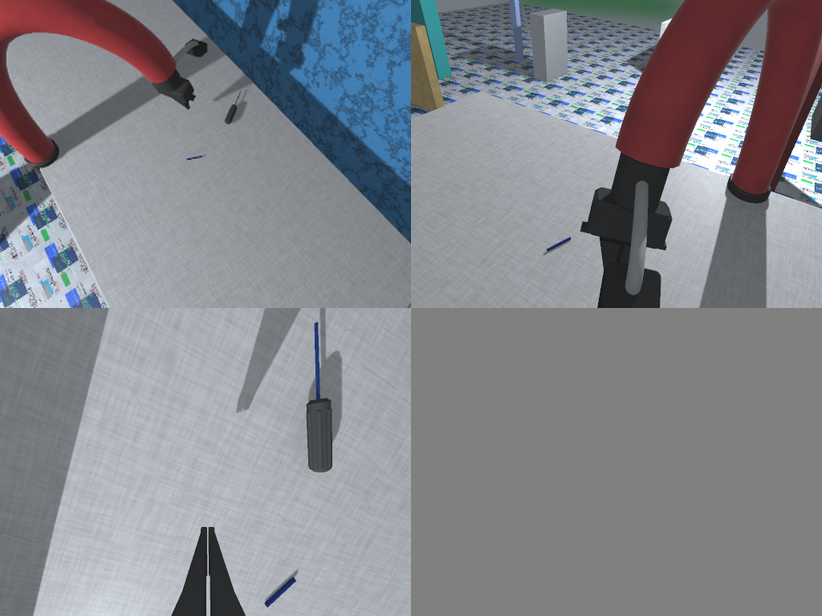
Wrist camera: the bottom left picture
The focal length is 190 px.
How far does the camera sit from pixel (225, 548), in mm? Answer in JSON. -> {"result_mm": 205}
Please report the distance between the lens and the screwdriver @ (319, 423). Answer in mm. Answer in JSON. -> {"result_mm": 170}
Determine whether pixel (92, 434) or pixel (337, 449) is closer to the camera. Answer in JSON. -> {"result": "pixel (92, 434)"}
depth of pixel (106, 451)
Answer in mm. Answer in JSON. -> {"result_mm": 166}
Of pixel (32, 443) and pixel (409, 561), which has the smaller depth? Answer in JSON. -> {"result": "pixel (32, 443)"}
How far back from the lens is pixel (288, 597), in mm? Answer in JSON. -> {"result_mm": 232}
